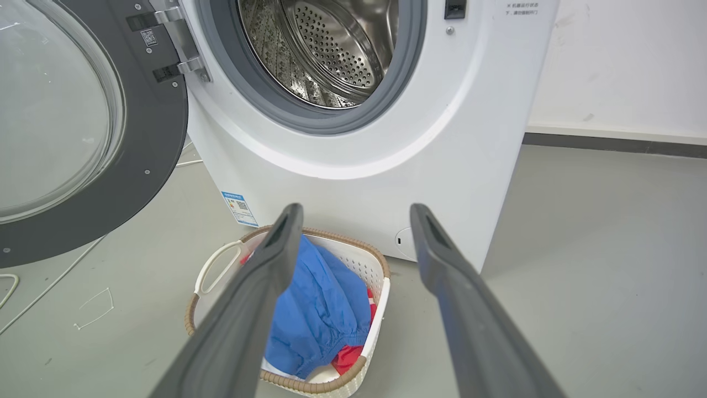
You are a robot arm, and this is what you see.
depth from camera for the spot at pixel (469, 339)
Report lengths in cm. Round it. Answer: 6 centimeters
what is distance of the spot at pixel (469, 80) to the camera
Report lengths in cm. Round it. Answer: 32 centimeters
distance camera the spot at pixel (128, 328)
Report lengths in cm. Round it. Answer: 58 centimeters
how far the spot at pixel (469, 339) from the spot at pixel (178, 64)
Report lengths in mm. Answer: 544 millimeters
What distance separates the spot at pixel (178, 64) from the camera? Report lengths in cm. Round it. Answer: 44 centimeters
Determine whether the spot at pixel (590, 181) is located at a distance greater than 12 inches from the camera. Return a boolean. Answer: true
